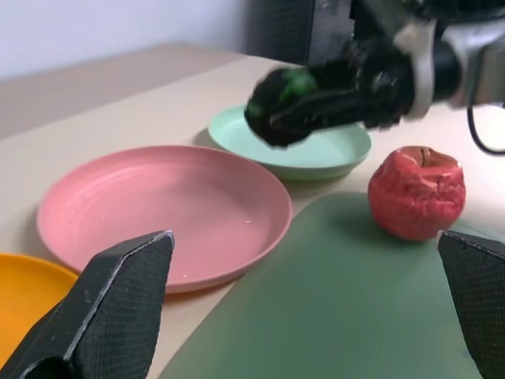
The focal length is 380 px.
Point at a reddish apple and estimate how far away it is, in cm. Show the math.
Position in the image: (417, 189)
Endpoints: (368, 193), (465, 193)
Span in pixels = 465 - 368 = 97 px
True span ≈ 7.1 cm
Depth = focal length * true span / span in pixels = 380 * 7.1 / 97 = 27.8 cm
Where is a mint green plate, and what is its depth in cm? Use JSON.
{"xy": [327, 156], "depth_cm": 43.9}
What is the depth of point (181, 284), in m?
0.232
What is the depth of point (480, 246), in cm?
8.2
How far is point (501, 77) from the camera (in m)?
0.273
